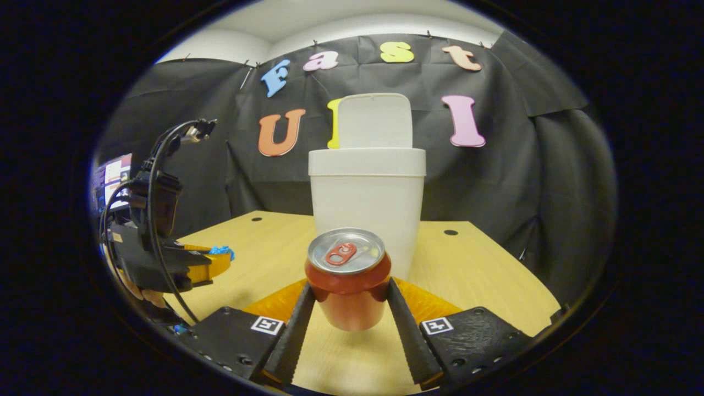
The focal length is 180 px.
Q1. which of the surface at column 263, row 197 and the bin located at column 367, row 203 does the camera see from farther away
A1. the surface at column 263, row 197

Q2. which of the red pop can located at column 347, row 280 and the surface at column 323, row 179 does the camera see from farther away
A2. the surface at column 323, row 179

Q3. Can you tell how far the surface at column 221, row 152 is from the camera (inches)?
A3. 33.0 in

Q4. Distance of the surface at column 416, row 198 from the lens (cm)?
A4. 26.0 cm

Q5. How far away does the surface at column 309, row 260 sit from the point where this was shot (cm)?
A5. 11.1 cm

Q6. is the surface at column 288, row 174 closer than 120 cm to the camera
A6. yes

